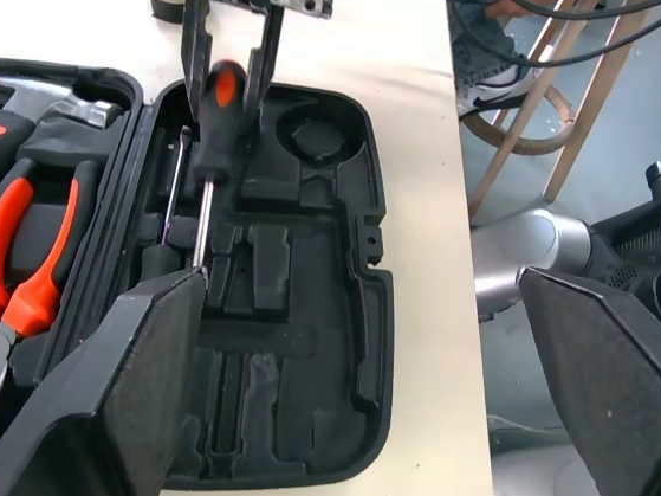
Prompt: Determine the additional camera distance of the surface at x=127, y=18 over the black-and-orange-handled screwdriver @ x=216, y=121. Measure in cm.
Response: 8.9

Prompt: Who's farther from the camera here, the surface at x=115, y=388 or the surface at x=195, y=135?
Response: surface at x=195, y=135

Prompt: hey which is further back, the surface at x=347, y=443 or the surface at x=447, y=148
Response: surface at x=447, y=148

Prompt: Who's closer to the camera, the surface at x=419, y=81 or the surface at x=46, y=369?
Response: surface at x=46, y=369

Prompt: how far the surface at x=127, y=18 from the black-and-orange-handled screwdriver @ x=216, y=121
Measure in cm.
Response: 15.9

